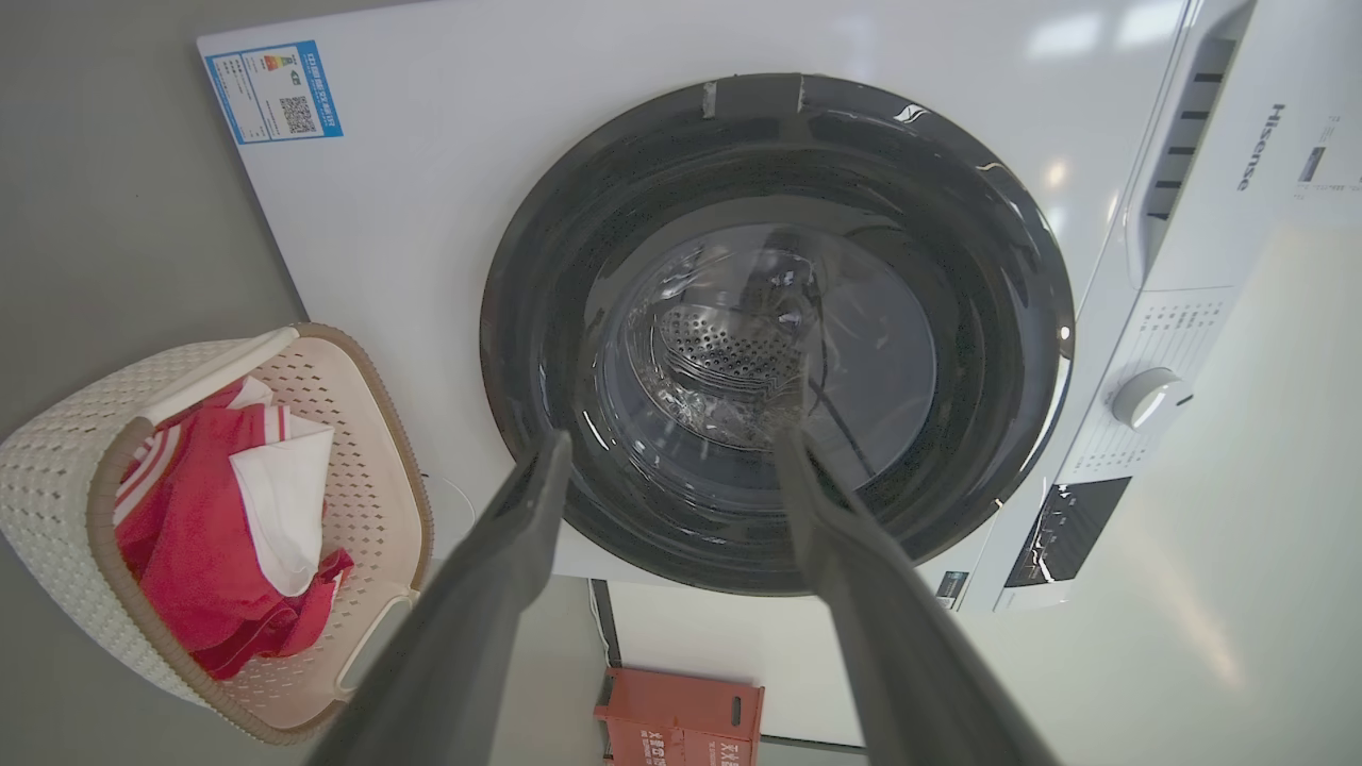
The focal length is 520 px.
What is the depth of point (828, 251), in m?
0.439
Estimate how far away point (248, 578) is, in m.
0.373
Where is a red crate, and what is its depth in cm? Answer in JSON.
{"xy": [682, 723], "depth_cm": 141.1}
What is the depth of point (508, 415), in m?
0.496
